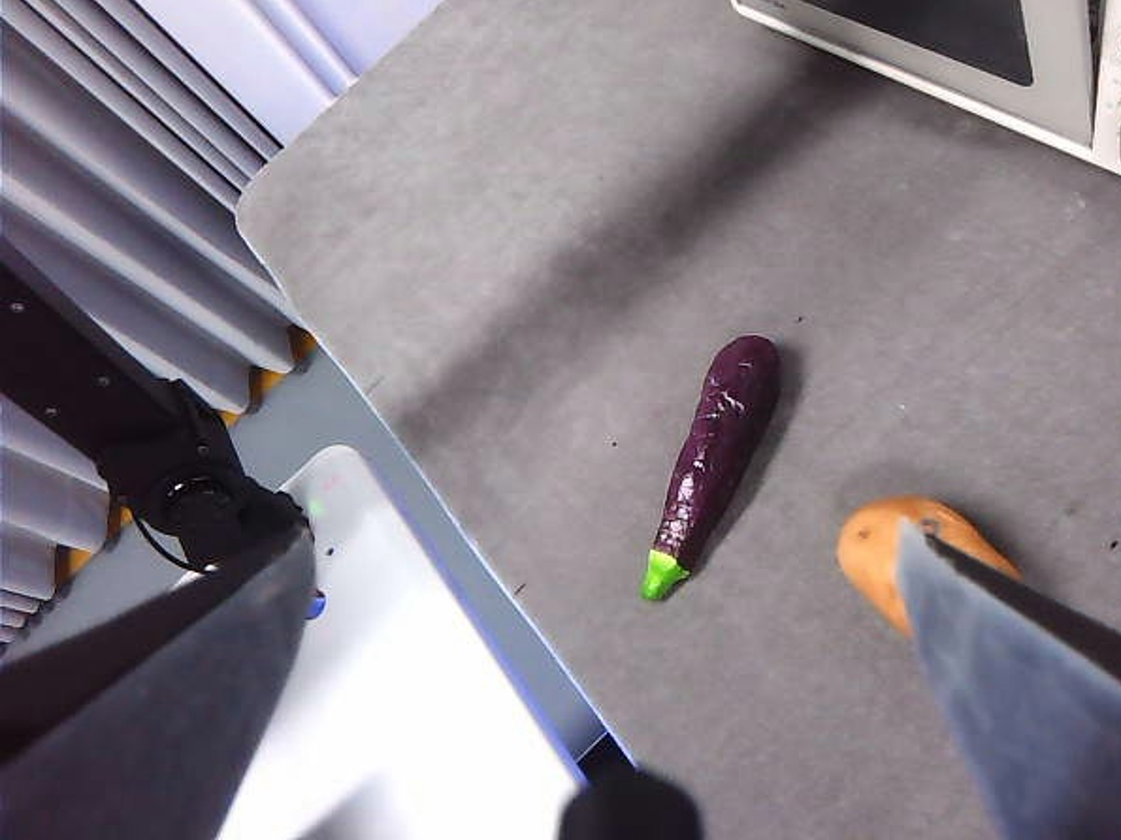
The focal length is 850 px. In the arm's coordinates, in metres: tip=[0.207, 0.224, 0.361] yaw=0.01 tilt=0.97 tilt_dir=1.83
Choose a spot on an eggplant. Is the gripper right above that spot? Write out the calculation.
Eggplant: pixel (720, 434)
Spot straight below the gripper: (843, 799)
Offset right in the image ≈ -0.041 m
Offset up in the image ≈ 0.185 m
Image right, in the arm's axes = (cos(yaw), sin(yaw)) = (cos(0.01), sin(0.01)) = (1.000, 0.010)
Image up, in the arm's axes = (-sin(yaw), cos(yaw)) = (-0.010, 1.000)
Move = offset right × image right + offset up × image up = -0.041 × (1.000, 0.010) + 0.185 × (-0.010, 1.000) = (-0.043, 0.185) m
Goal = tip + move = (0.207, 0.224) + (-0.043, 0.185) = (0.164, 0.409) m
Length of the move = √((-0.043)² + 0.185²) = 0.190 m
Lined up (within 0.02 m)? 0.190 ≥ 0.02, so no
